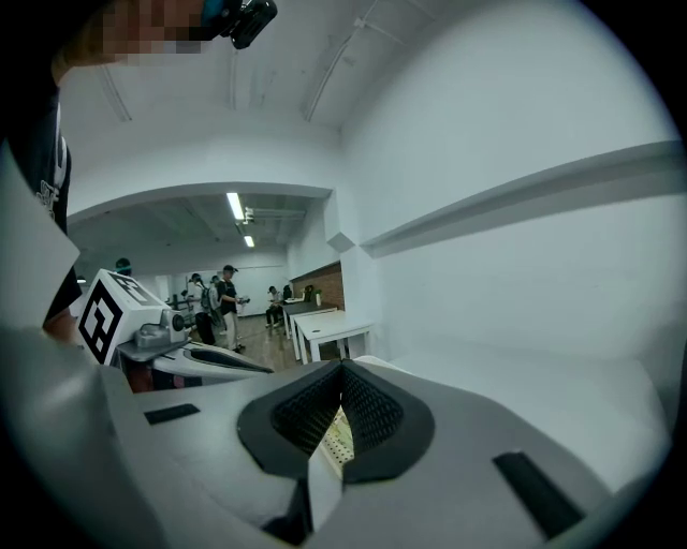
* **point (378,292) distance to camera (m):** 1.59
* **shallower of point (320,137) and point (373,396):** point (373,396)
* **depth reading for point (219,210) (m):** 3.16
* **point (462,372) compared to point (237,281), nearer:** point (462,372)
